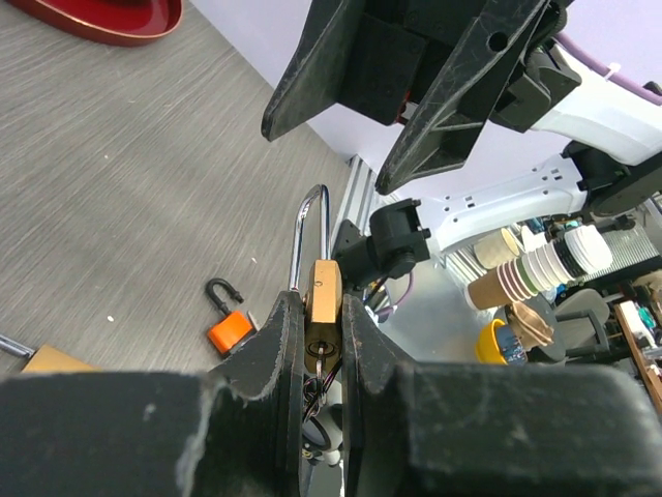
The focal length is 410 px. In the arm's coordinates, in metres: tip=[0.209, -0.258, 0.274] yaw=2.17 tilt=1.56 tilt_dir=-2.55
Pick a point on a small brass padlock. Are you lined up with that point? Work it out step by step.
Small brass padlock: pixel (324, 301)
Spot straight below the gripper: (87, 438)
Offset right in the picture ≈ -0.015 m, after correcting for the viewing angle (in raw pixels, the point is right of the landing spot)
Offset up in the picture ≈ -0.014 m, after correcting for the viewing angle (in raw pixels, the point is above the landing spot)
Picture right, in the arm's axes = (cos(yaw), sin(yaw)) = (cos(2.17), sin(2.17)) = (-0.564, 0.826)
Picture up, in the arm's axes = (-sin(yaw), cos(yaw)) = (-0.826, -0.564)
Move = offset right * picture right + offset up * picture up = -0.015 * (-0.564, 0.826) + (-0.014) * (-0.826, -0.564) = (0.020, -0.004) m
Goal = tip + move = (0.209, -0.258) + (0.020, -0.004) = (0.229, -0.262) m
Distance to move = sqrt(0.020^2 + (-0.004)^2) = 0.02040 m
Lined up (within 0.02 m)? 0.02040 >= 0.02, so no
